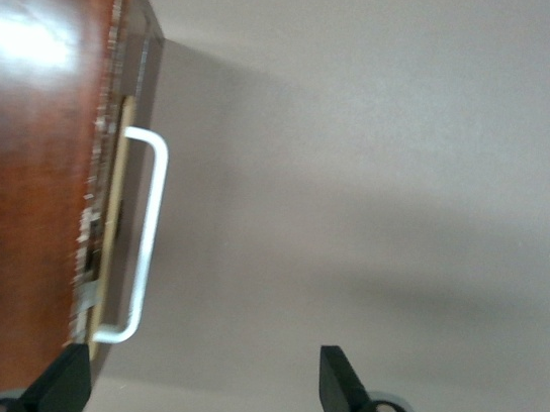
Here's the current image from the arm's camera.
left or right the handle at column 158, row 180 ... left
